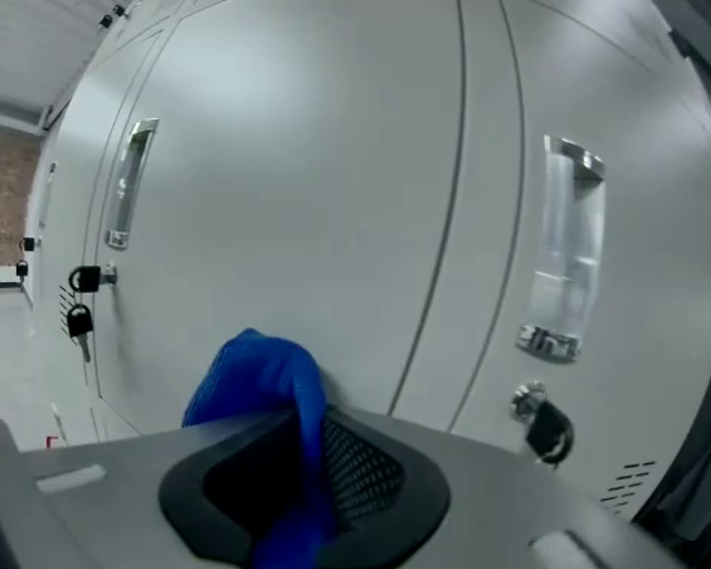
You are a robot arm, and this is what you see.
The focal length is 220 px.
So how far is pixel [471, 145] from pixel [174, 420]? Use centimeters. About 24.2 cm apart.
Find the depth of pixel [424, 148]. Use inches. Close to 3.7 in.
